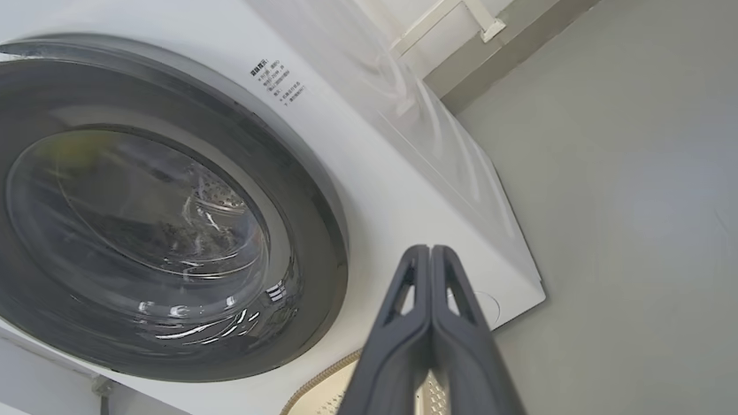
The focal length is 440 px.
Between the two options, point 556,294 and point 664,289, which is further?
point 556,294

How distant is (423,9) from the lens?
1.061m

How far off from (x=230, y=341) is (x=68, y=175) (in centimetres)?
26.8

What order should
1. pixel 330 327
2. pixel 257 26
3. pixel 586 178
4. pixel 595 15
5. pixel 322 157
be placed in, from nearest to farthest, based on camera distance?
pixel 257 26
pixel 322 157
pixel 330 327
pixel 586 178
pixel 595 15

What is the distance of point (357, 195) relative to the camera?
46.9 cm

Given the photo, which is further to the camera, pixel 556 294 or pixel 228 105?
pixel 556 294

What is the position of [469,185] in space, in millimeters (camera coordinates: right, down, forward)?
(137, -30, 576)

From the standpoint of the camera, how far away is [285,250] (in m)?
0.488

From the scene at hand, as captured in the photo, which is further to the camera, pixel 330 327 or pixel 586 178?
pixel 586 178

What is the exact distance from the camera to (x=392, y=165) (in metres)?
0.446

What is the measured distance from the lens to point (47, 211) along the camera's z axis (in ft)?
1.757

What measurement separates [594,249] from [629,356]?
6.23 inches

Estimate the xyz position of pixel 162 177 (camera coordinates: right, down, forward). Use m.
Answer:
(-0.221, -0.033, 0.489)

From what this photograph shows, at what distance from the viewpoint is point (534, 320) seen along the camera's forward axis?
1.884ft

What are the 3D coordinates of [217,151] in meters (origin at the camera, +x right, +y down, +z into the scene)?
(-0.140, -0.052, 0.418)

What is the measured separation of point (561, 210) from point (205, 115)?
20.69 inches

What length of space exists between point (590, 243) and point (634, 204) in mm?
80

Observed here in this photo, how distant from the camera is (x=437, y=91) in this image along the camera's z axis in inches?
43.62

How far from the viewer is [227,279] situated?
57.9 cm

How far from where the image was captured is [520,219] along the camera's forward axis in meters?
0.708

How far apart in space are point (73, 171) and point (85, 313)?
213 millimetres

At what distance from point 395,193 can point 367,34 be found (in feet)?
0.927

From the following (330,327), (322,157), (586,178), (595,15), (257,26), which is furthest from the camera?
(595,15)
